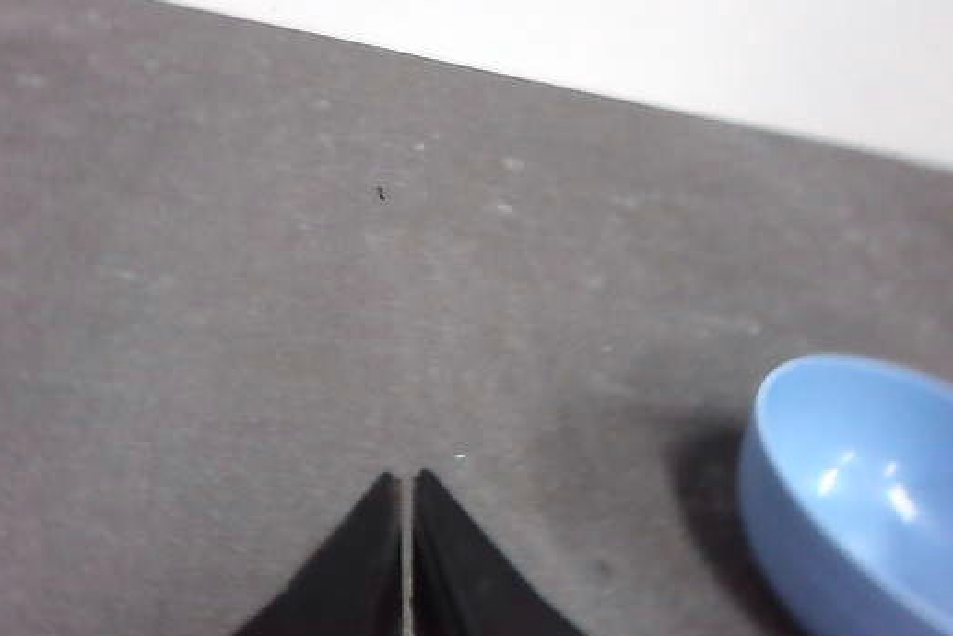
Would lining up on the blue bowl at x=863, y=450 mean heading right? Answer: Yes.
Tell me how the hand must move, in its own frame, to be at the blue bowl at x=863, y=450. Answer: Right 177 mm / down 101 mm / forward 182 mm.
